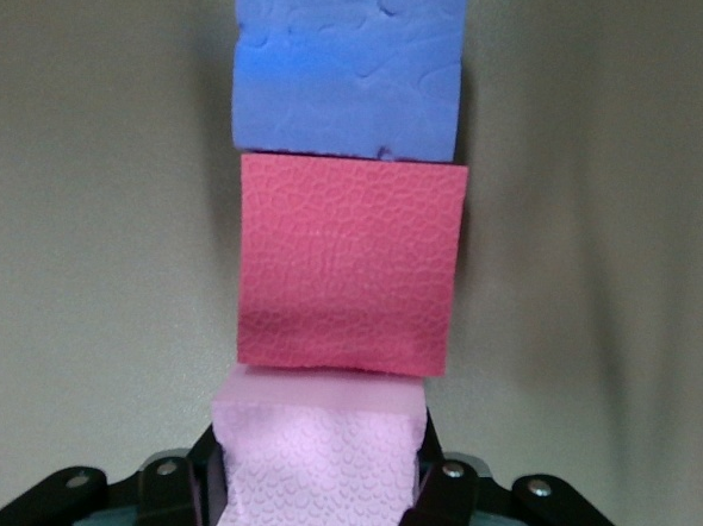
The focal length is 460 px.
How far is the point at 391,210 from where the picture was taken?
126 millimetres

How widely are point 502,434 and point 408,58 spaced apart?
0.160 meters

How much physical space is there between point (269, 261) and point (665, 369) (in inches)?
7.02

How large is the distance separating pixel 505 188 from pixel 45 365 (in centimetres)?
19.8

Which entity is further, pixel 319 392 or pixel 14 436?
pixel 14 436

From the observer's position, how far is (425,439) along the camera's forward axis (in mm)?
131

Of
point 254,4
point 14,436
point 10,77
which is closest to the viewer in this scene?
point 254,4

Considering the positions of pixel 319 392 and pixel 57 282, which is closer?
pixel 319 392

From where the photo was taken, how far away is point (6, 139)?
0.170 meters

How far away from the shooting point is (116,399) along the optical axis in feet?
0.625

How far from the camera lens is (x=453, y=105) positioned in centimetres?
12.1

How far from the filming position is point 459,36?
118 mm

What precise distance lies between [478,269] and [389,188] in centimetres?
7.6

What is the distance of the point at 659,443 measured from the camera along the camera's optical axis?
203 millimetres

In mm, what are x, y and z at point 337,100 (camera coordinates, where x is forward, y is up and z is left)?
(119, 42, 4)

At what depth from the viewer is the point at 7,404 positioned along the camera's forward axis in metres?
0.189

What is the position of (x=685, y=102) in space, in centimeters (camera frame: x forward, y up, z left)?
(17.5, 6.1, -12.8)

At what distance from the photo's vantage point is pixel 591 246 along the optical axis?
18.5 centimetres

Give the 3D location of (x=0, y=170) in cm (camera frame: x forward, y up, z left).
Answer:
(17.2, 3.4, 13.1)

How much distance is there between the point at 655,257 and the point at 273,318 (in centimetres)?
15.8

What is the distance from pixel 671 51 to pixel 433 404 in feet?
0.542

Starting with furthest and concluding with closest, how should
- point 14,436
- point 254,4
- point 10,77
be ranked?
point 14,436, point 10,77, point 254,4

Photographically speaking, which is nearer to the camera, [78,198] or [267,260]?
[267,260]
